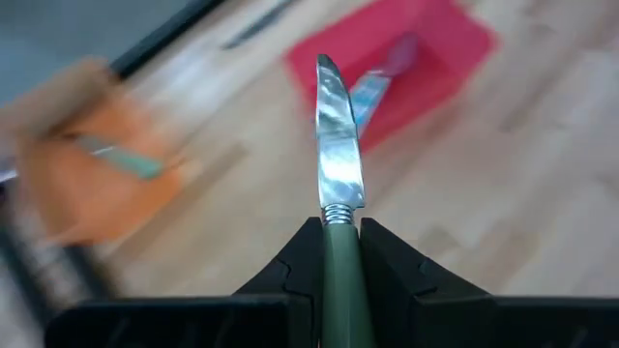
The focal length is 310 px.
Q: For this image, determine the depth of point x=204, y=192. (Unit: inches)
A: 13.8 inches.
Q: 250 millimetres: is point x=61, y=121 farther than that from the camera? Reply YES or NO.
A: YES.
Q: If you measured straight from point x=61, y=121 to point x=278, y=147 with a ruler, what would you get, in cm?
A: 27.4 centimetres.
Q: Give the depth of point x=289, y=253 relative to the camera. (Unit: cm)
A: 7.7 centimetres.
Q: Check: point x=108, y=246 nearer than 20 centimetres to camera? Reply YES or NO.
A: NO.
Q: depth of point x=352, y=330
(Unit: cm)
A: 7.7 centimetres.
